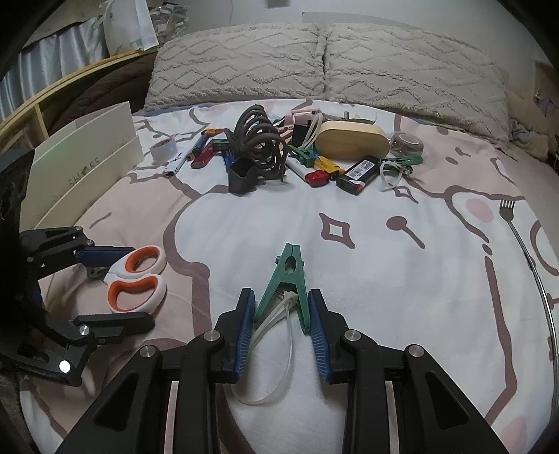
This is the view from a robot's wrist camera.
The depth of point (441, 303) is 10.6 cm.
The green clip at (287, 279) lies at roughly 11.9 cm from the camera.
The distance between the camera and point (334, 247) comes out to 14.2 cm.
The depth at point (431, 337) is 9.3 cm.
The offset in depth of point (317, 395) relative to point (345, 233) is -6.9 cm.
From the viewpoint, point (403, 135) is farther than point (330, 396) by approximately 15.2 cm.
